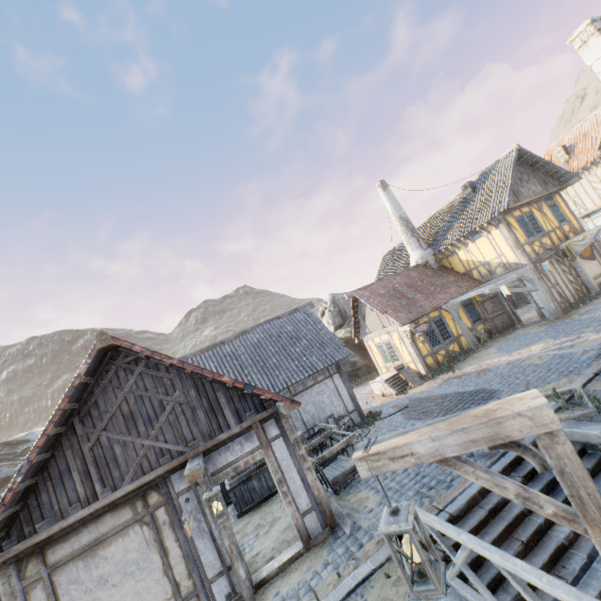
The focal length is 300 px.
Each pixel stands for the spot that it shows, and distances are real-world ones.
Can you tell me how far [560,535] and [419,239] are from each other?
1717 cm

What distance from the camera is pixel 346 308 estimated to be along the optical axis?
82.2 ft

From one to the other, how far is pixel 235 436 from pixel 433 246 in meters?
17.9

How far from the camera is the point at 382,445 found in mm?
2536

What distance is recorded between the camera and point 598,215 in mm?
21966

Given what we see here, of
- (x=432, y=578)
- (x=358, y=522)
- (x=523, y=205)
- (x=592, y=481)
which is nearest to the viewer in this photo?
(x=592, y=481)

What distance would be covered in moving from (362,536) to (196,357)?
966cm

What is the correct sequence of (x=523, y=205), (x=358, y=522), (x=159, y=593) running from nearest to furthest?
(x=159, y=593), (x=358, y=522), (x=523, y=205)

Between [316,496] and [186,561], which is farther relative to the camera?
[316,496]

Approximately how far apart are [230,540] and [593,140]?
30.6 meters

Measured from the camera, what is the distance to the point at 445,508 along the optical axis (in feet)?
19.5

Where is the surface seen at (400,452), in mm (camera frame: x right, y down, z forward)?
(800, 1220, 2427)

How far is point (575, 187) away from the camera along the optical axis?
72.4ft

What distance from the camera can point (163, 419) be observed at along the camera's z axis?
642 cm

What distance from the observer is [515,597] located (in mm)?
4625

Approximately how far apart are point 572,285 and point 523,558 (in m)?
15.7

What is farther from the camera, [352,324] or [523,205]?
[352,324]

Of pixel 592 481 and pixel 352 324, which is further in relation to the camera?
pixel 352 324

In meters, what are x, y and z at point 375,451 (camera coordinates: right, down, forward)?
(0.62, 1.25, 2.51)

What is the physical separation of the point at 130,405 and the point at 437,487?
6.90 m

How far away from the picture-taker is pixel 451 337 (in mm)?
16391

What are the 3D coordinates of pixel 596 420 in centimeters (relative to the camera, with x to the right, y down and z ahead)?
(631, 257, 644)

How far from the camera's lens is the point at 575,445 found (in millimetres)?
6521
